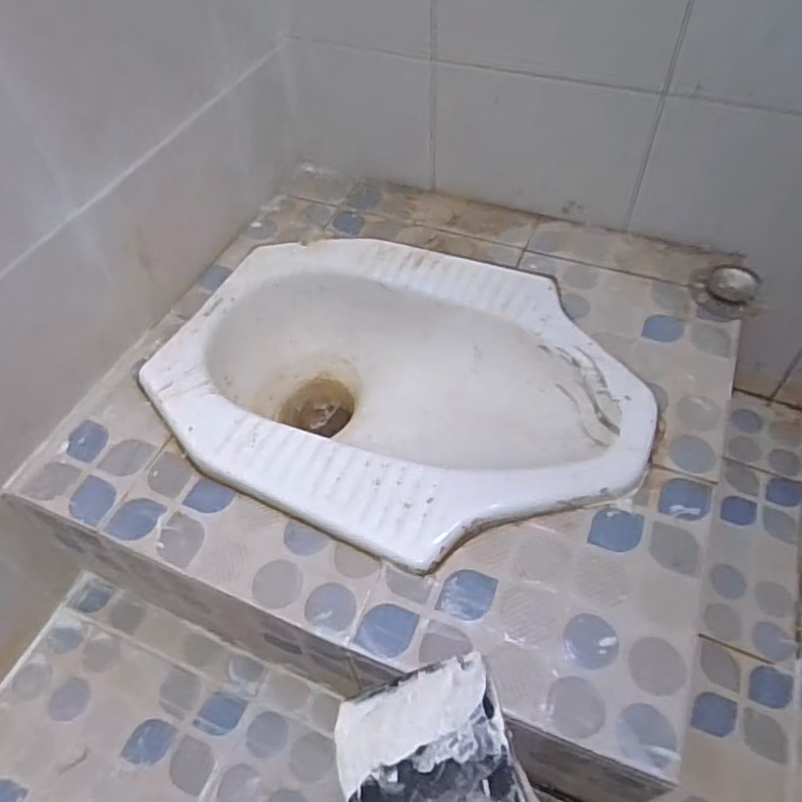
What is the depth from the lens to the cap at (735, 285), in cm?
71.8
